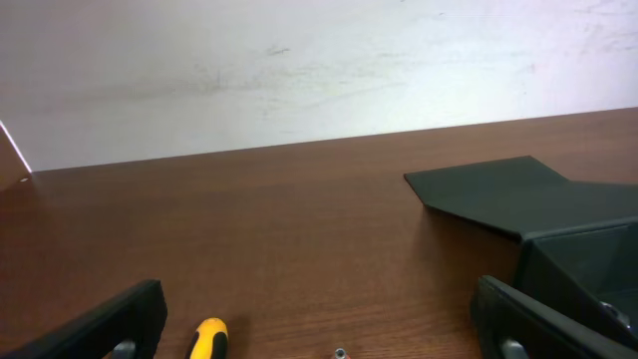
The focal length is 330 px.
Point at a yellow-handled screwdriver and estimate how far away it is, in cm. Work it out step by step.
Pixel: (209, 344)
Edge pixels: (192, 338), (227, 338)
Size in pixels = 227 − 192 = 35 px
Real size ≈ 2.6 cm
Depth = focal length × real size ÷ size in pixels = 330 × 2.6 ÷ 35 = 24.5 cm
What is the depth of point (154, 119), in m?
0.595
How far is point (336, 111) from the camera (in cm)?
61.5
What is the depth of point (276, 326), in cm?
28.2
